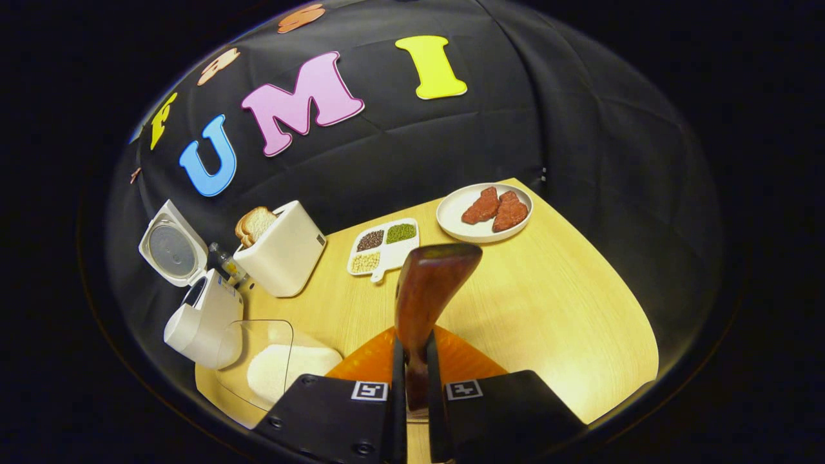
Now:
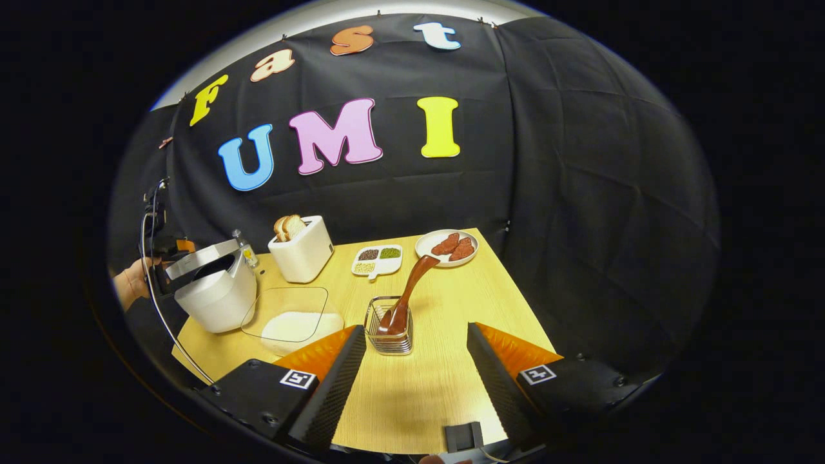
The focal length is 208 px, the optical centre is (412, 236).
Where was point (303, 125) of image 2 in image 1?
[257, 101]
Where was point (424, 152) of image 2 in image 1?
[420, 93]
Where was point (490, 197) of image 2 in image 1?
[517, 142]
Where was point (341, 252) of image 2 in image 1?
[335, 243]
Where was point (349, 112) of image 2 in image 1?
[309, 70]
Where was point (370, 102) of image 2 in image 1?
[333, 54]
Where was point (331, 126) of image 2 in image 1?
[290, 91]
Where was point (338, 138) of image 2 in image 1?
[302, 102]
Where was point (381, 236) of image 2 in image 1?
[388, 208]
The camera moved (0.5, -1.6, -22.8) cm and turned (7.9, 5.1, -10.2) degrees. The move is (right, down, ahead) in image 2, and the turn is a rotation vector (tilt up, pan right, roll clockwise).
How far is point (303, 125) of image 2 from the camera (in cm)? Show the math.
Same point in image 1: (257, 101)
Lens distortion: too large to triangulate
Depth by eye ≈ 62.2 cm
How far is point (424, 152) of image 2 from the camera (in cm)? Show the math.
Same point in image 1: (420, 93)
Lens distortion: too large to triangulate
Depth by eye ≈ 73.8 cm
